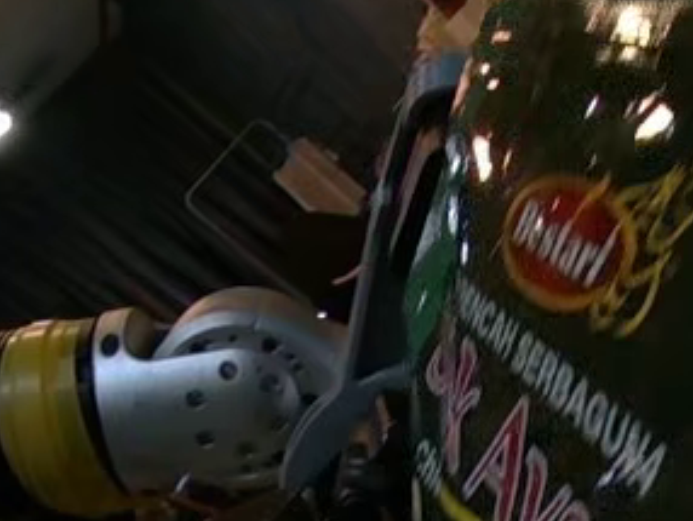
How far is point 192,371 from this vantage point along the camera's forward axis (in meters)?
0.286

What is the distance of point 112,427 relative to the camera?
293mm

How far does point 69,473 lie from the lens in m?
0.300

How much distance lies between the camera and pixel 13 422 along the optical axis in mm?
298

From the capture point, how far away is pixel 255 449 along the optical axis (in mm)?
288

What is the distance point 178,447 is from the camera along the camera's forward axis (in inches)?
11.46
